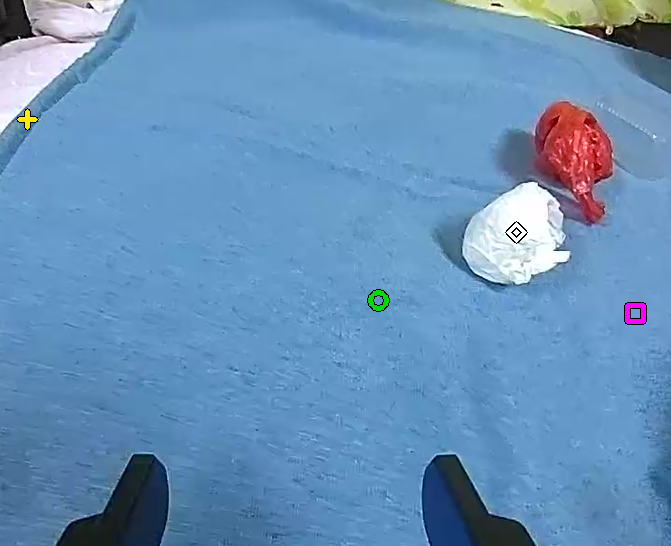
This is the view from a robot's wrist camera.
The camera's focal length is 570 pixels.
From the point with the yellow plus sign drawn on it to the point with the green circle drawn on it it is 0.302 m.
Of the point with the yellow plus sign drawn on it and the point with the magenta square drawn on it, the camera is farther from the point with the yellow plus sign drawn on it.
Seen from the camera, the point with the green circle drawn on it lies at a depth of 0.289 m.
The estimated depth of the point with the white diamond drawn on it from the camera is 0.287 m.
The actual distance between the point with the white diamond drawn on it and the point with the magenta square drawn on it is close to 0.094 m.
